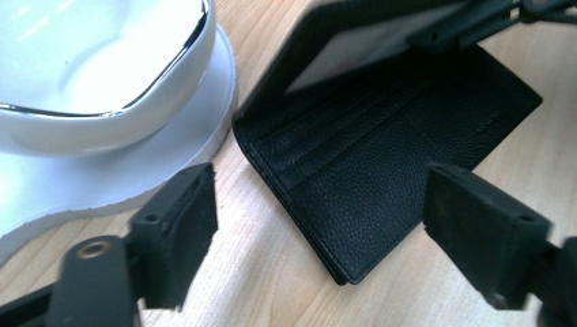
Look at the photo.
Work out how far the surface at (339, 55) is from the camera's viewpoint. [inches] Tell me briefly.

Close to 5.2 in.

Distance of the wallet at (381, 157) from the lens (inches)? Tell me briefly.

Roughly 6.8 in from the viewpoint.

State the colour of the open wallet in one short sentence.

The wallet is black.

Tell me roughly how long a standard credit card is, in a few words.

About 8.6 centimetres

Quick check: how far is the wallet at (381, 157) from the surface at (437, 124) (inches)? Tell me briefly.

Straight line: 1.8 in.

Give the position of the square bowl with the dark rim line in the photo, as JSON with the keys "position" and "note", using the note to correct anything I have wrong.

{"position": "top left", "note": "The bowl is round, not square."}

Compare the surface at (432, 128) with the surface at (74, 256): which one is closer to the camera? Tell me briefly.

The closer one is the surface at (74, 256).

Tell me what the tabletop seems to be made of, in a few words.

Wood, or a wood-look surface

